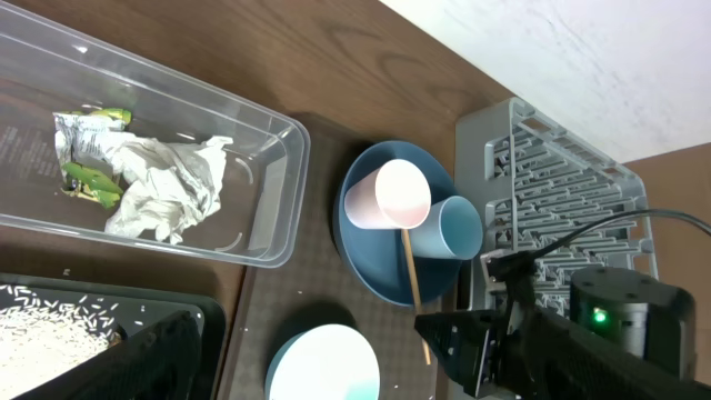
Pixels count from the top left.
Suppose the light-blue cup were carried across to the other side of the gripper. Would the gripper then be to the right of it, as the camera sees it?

Yes

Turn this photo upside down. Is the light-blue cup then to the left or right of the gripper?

Left

